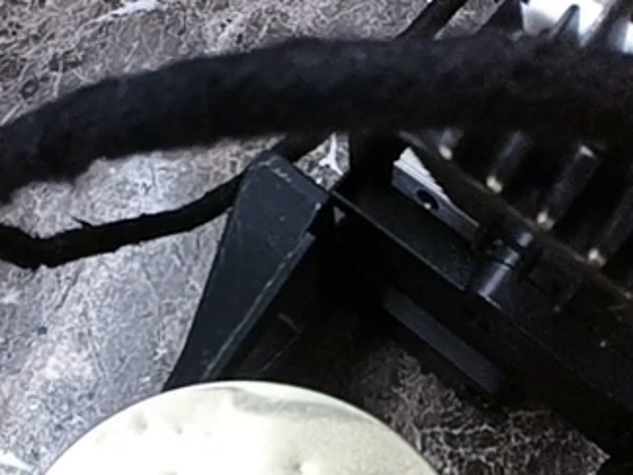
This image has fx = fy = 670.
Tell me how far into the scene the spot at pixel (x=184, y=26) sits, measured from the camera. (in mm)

255mm.

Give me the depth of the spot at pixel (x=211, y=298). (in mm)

136mm.

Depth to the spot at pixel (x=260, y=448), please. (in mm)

110mm.

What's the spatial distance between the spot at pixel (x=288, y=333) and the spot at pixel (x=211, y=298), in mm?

31mm.

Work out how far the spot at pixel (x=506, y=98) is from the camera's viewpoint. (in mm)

46mm.

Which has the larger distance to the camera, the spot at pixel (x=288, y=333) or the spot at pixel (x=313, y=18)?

The spot at pixel (x=313, y=18).

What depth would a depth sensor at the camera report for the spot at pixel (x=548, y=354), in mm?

119mm.

